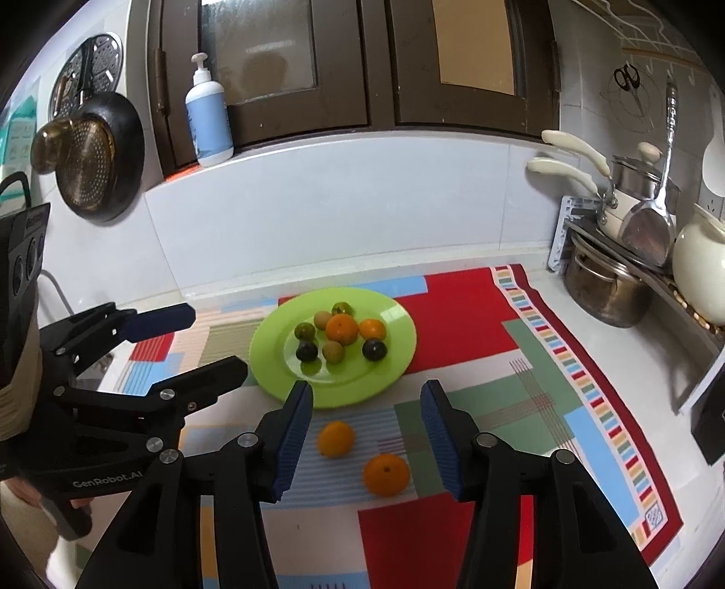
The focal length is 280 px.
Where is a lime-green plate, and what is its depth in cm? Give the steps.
Location: (398, 348)
Opposite edges: (248, 352), (417, 343)
Size in the image = sqrt((417 - 248)**2 + (352 - 343)**2) = 169 px
Actual size ~ 21.8 cm
Depth = focal length * actual size / size in the image = 280 * 21.8 / 169 = 36.1 cm
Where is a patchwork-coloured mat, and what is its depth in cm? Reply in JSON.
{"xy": [535, 363], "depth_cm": 31.4}
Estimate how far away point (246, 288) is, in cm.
42.9
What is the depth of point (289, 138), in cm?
36.5
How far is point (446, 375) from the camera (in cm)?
31.7
